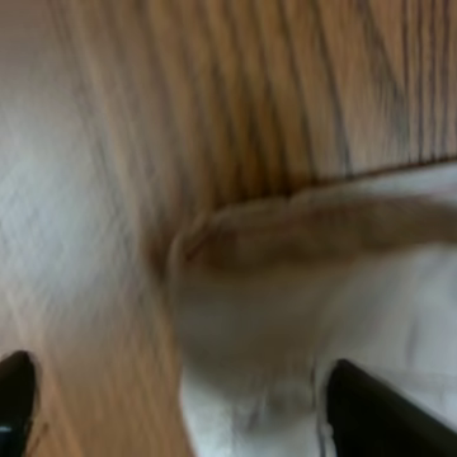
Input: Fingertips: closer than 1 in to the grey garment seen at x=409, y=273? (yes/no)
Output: no
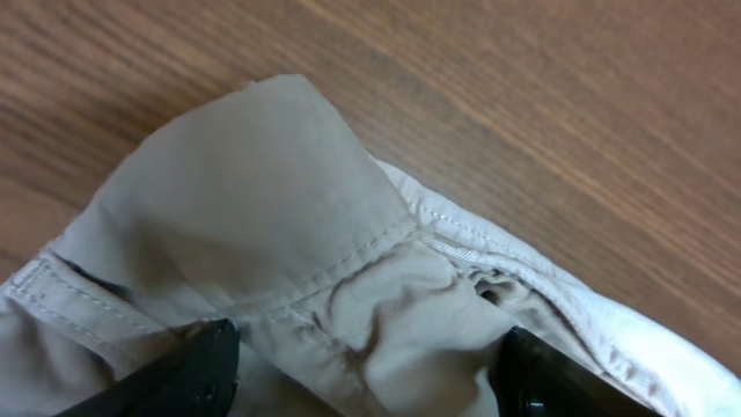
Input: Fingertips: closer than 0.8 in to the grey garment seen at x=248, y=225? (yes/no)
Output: no
